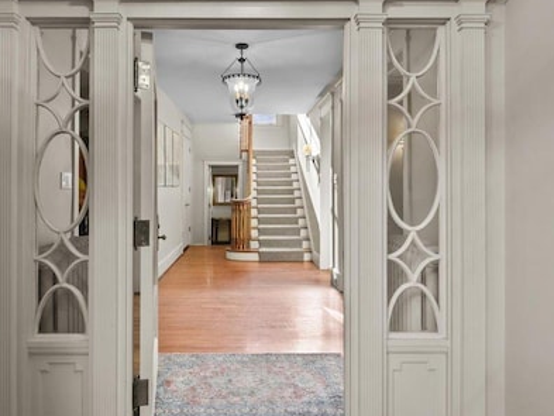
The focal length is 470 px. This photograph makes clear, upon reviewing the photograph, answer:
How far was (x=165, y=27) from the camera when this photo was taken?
82.1 inches

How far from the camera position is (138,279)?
2.19 m

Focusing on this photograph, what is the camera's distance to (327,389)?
9.62ft

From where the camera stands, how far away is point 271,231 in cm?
877

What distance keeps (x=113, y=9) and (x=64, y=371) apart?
1.60 meters

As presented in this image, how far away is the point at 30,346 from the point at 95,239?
0.55 metres

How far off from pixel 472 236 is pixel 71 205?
72.0 inches

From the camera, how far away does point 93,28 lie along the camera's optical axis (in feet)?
6.57

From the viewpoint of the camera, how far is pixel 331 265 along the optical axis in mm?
7143

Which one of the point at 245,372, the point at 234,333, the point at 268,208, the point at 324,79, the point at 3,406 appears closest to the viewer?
the point at 3,406

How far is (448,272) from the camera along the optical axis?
6.99ft

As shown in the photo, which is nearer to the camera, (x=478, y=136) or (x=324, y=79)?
(x=478, y=136)

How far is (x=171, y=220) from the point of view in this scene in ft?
26.0

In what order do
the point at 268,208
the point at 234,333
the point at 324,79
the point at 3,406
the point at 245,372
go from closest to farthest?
the point at 3,406, the point at 245,372, the point at 234,333, the point at 324,79, the point at 268,208

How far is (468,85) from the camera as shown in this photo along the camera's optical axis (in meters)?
2.08

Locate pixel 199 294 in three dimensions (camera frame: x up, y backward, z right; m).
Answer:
(-1.01, -5.56, -0.92)

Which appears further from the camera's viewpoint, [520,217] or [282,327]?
[282,327]

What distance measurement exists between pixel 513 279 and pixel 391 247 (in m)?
0.52

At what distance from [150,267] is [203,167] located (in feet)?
31.5

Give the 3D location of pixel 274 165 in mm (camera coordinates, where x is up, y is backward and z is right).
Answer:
(1003, -11063, -80)

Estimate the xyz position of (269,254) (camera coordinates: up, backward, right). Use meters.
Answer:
(-0.81, -8.27, -0.13)

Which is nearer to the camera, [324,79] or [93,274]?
[93,274]

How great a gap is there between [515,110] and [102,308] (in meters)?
1.96
